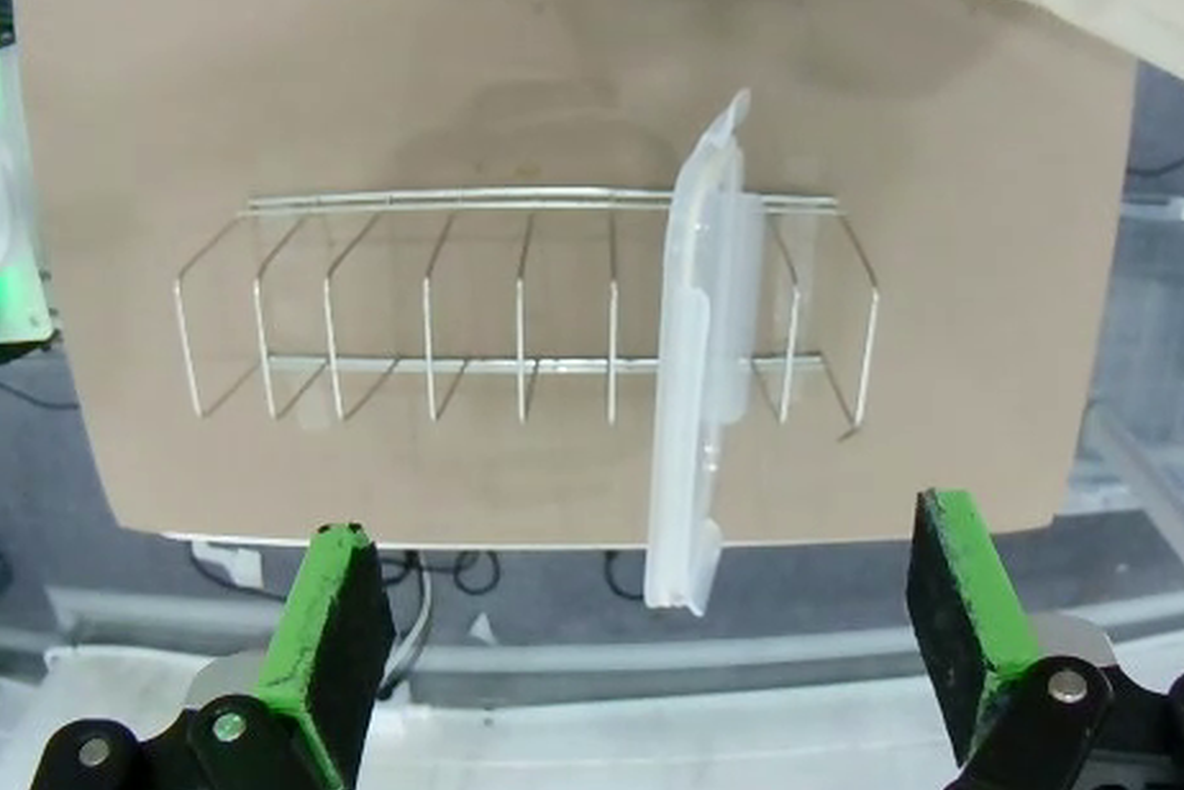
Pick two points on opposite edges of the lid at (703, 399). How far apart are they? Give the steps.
Actual size ≈ 19.3 cm
Edges: (691, 608), (721, 117)
Size in pixels = √((721 - 691)² + (608 - 117)²) = 492 px
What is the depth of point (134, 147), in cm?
42.7
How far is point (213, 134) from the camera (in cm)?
42.7
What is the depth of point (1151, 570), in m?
1.72
